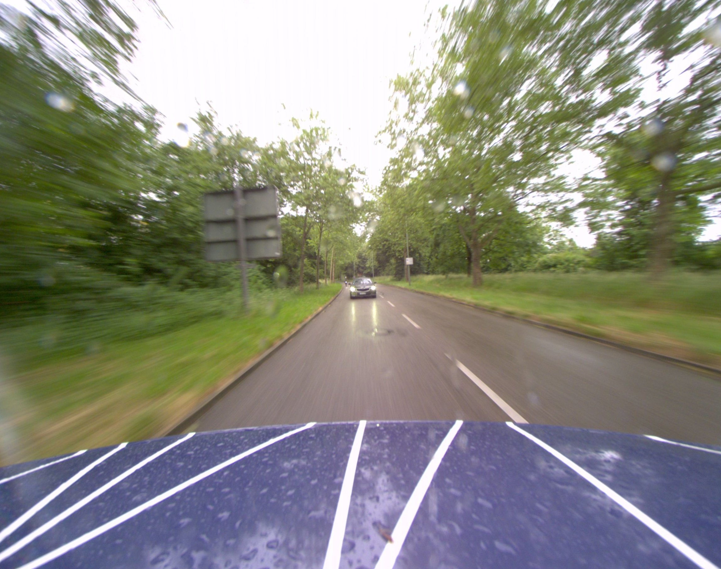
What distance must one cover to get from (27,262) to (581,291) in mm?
16683

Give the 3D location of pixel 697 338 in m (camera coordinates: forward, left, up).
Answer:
(5.50, -6.57, -1.04)

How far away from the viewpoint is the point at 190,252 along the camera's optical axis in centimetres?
1281

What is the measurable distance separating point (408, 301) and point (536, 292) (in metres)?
6.90

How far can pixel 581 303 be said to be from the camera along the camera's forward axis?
10.6 meters

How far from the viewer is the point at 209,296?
11.9 m

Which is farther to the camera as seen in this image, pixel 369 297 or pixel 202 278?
pixel 369 297

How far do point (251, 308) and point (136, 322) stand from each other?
325cm

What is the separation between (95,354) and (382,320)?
8.00m

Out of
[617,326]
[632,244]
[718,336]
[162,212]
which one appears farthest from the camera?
[632,244]

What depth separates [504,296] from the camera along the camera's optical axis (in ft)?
48.6

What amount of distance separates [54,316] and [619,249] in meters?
33.9

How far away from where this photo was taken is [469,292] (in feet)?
60.5

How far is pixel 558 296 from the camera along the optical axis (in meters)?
12.0

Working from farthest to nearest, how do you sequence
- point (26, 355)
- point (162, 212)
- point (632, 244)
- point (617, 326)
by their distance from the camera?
1. point (632, 244)
2. point (162, 212)
3. point (617, 326)
4. point (26, 355)

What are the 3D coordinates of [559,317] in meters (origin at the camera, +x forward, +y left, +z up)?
(8.34, -5.86, -0.96)

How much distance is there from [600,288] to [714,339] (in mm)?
7721

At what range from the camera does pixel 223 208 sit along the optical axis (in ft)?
32.7

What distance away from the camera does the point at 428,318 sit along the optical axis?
1094cm

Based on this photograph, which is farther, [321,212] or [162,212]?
[321,212]

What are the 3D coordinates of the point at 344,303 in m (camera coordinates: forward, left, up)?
(18.39, 1.03, -1.21)

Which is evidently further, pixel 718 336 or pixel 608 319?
pixel 608 319

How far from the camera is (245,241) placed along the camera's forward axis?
32.7 feet
